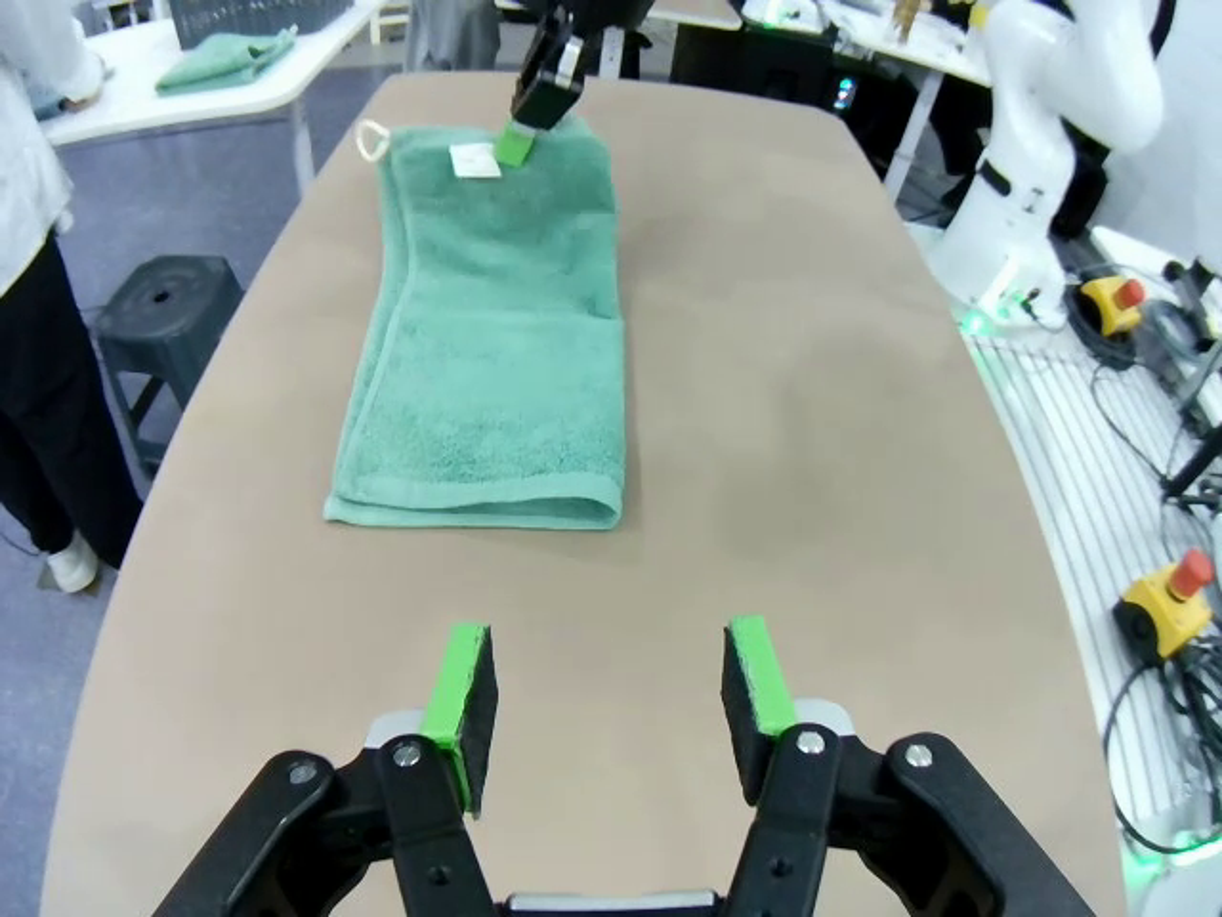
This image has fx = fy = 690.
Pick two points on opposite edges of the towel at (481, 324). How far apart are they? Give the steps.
Real size ≈ 17.7 cm
Endpoints: (371, 323), (621, 326)
Apparent size = √((621 - 371)² + (326 - 323)²) = 250 px
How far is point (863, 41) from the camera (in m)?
1.455
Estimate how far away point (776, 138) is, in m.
0.734
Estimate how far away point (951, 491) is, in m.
0.438
